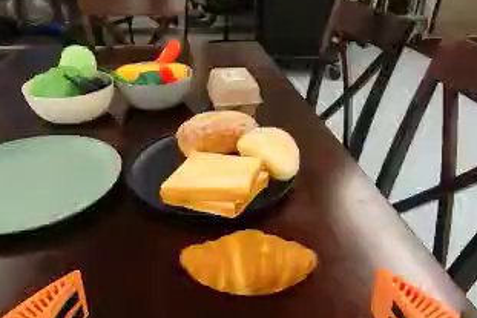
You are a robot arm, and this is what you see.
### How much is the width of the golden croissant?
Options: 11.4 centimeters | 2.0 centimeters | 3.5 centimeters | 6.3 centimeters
6.3 centimeters

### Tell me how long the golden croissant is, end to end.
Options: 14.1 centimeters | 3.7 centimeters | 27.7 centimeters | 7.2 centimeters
14.1 centimeters

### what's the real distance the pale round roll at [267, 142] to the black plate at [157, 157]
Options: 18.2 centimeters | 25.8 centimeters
18.2 centimeters

